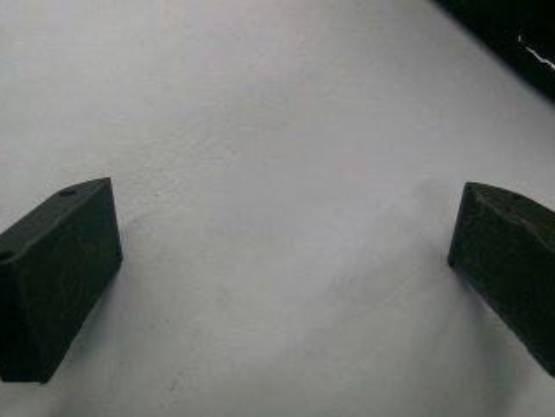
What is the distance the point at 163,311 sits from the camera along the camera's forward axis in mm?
92

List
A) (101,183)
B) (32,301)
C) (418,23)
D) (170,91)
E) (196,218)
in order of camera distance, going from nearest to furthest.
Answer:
(32,301)
(101,183)
(196,218)
(170,91)
(418,23)

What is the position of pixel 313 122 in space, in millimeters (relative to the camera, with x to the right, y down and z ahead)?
(11, -28, 123)

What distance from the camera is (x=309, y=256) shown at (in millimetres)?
102

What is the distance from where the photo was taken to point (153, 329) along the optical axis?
90 mm

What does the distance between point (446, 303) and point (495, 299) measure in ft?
0.064

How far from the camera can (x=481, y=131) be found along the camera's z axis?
126 mm

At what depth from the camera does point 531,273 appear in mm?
70

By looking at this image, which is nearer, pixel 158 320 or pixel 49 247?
pixel 49 247

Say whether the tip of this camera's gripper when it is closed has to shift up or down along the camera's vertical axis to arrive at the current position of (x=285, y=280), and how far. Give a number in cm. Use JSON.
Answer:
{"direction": "down", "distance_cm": 2.3}

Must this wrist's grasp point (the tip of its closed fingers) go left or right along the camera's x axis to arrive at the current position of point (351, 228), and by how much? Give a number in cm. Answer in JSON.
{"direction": "right", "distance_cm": 2.0}

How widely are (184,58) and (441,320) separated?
0.116 m

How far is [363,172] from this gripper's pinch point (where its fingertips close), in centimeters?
2.7

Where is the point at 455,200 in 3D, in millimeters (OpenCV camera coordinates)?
(52, -2, 113)

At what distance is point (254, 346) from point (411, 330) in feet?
0.129

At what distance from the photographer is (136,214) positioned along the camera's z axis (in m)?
0.104

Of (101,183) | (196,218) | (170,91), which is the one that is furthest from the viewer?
(170,91)

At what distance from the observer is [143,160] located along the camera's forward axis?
0.367 ft

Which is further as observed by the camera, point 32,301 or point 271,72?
point 271,72

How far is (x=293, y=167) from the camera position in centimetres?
11.4

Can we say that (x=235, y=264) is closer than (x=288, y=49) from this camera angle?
Yes

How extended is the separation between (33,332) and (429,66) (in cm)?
14.3

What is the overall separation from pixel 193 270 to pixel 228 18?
0.099m

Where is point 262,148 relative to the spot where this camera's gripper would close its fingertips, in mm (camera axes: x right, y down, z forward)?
(-5, -14, 9)

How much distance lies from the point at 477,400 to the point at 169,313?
0.076 metres

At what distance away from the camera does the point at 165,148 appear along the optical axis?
11.4cm

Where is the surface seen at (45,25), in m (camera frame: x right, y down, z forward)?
(-0.086, -0.068, 0.135)
